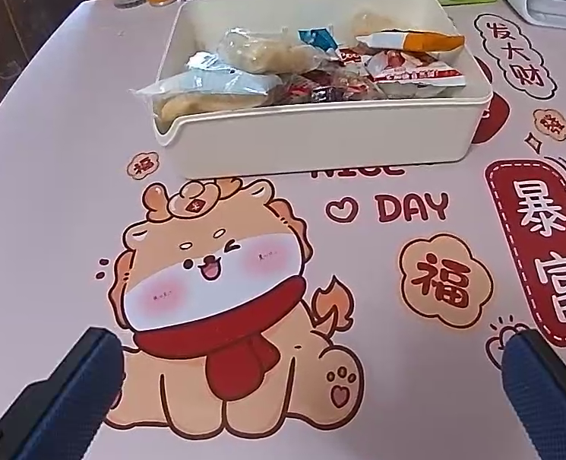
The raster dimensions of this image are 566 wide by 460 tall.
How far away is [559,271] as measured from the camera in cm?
36.5

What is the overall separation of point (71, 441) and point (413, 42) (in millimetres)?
458

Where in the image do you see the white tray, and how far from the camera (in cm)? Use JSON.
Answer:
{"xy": [318, 137], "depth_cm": 41.2}

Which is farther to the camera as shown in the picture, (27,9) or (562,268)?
(27,9)

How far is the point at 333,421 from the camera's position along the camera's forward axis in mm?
313

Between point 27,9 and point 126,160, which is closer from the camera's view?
point 126,160

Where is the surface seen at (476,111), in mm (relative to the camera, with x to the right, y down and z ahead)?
(175, -106, 389)

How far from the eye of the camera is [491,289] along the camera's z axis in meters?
0.363

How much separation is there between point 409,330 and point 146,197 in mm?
279

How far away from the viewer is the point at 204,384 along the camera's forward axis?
1.105 feet

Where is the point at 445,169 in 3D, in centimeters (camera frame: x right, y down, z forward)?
(16.3, -5.9, 44.6)

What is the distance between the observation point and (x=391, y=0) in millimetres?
532

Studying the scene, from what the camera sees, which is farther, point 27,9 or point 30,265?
point 27,9

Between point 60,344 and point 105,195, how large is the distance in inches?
6.47

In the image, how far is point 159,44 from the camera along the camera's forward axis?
632 mm

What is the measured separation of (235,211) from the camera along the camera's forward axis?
0.433 meters

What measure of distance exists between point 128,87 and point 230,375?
410 mm

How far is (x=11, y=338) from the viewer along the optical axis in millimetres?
366
